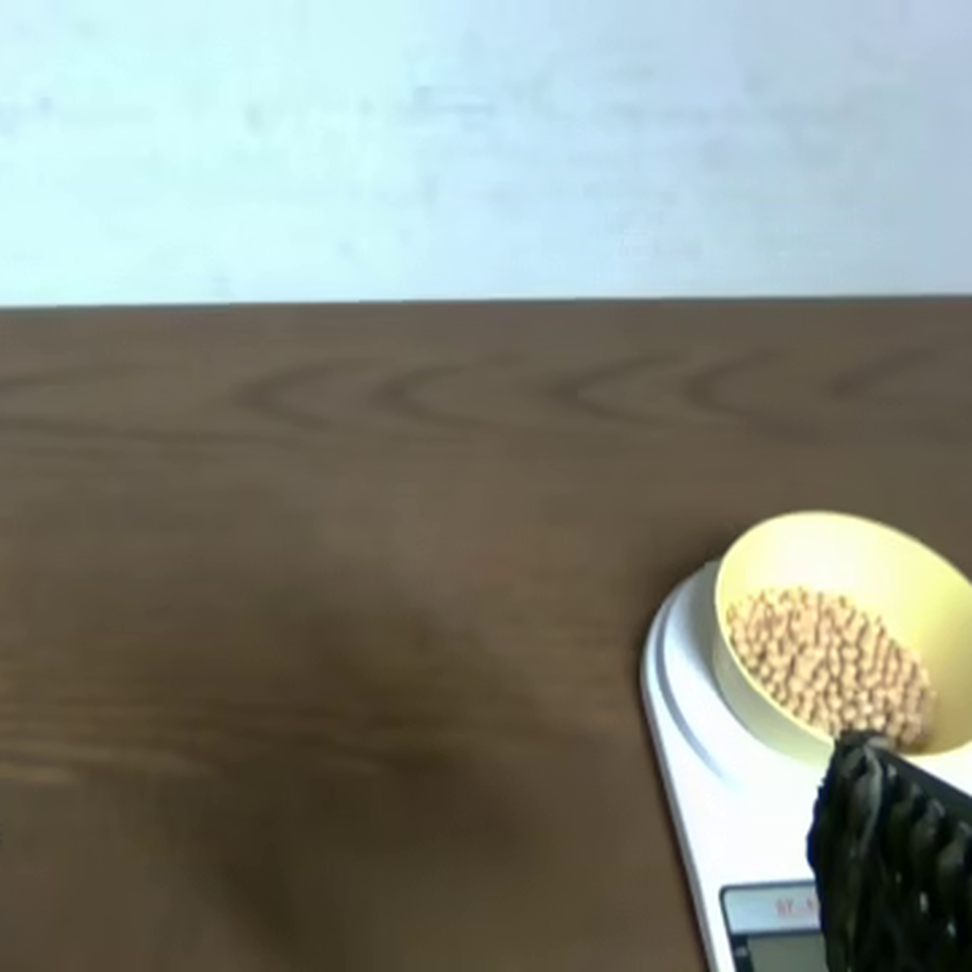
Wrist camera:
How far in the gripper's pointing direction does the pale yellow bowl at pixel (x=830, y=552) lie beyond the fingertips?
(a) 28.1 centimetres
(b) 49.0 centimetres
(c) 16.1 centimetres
a
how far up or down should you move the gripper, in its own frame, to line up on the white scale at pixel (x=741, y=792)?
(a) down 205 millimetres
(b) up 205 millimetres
a
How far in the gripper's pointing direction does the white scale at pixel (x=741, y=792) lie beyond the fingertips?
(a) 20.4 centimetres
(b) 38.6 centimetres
a
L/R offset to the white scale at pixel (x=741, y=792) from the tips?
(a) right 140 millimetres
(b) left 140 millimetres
a
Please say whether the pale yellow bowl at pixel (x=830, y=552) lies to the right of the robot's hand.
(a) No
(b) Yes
b
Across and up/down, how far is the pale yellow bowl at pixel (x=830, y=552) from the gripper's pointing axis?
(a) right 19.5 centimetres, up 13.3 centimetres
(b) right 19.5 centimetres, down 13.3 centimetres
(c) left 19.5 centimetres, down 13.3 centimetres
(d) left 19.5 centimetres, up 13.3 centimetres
b
